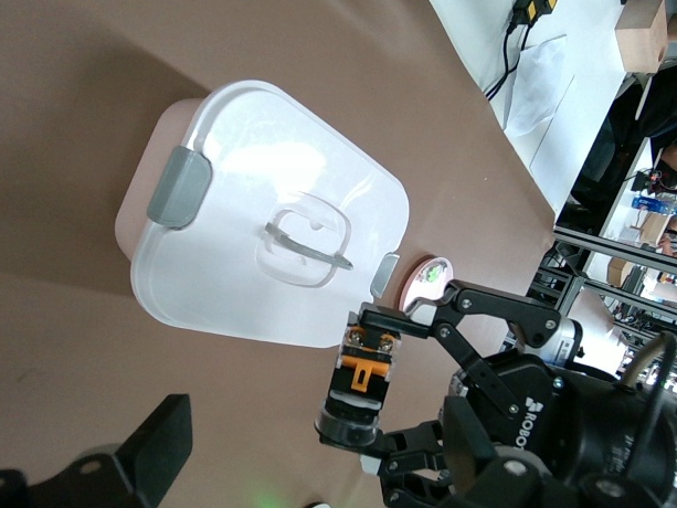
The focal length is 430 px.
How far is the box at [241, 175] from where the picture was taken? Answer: 15.1in or so.
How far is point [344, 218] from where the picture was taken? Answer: 19.5in or so.
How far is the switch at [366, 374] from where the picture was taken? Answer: 9.4in or so.
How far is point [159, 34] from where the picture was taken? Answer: 17.4in or so.
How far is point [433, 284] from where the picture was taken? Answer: 38.1in or so.
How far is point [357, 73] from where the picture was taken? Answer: 25.1in or so.
